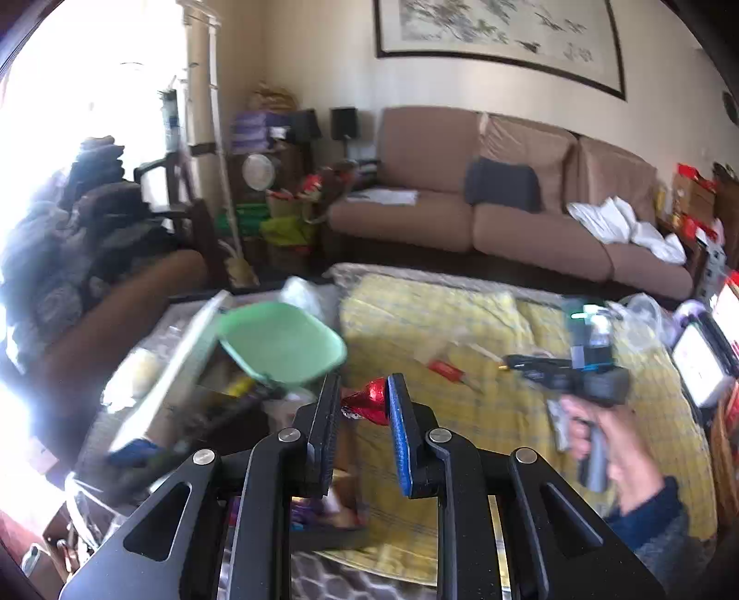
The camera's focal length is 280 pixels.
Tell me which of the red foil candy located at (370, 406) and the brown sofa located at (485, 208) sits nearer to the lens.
the red foil candy
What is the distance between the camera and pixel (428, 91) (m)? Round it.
1.38 m
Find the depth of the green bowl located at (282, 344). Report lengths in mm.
314 mm
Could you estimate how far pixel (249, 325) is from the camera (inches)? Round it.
12 in
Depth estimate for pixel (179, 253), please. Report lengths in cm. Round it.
79 cm
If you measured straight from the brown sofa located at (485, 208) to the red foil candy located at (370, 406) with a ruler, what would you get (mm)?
1265 mm
